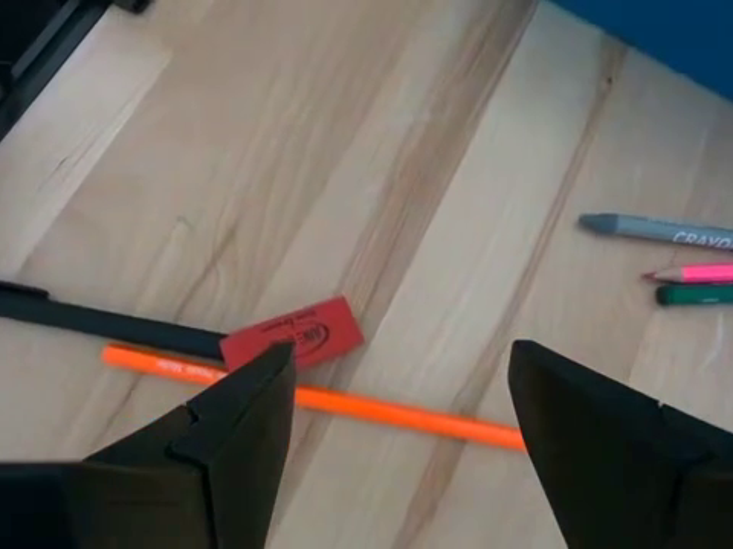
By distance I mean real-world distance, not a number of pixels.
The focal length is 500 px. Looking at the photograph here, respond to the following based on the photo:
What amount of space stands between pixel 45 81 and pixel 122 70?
36 mm

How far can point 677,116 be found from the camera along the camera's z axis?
0.223 m

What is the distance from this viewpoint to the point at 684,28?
210 mm

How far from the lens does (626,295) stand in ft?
0.650

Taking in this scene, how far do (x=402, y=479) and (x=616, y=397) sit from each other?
116 millimetres

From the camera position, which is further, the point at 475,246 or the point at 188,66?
the point at 188,66

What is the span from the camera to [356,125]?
0.218 metres

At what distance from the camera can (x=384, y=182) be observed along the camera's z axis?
21.0 centimetres

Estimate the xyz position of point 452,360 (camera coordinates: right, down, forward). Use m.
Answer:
(0.033, 0.033, 0.189)

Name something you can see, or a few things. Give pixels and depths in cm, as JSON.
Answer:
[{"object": "red eraser", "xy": [295, 331], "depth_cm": 18.5}, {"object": "orange pencil", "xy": [367, 410], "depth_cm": 17.9}, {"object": "black pen", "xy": [77, 317], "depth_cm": 18.5}]

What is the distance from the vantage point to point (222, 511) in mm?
63

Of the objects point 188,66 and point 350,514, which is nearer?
point 350,514

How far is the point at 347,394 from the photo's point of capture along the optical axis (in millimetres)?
184

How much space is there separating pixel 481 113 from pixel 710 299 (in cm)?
11.9

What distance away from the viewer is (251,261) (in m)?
0.199

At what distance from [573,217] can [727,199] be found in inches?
2.65

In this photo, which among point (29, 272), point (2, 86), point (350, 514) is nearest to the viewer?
point (350, 514)

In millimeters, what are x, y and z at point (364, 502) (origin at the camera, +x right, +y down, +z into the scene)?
(-1, 80, 173)
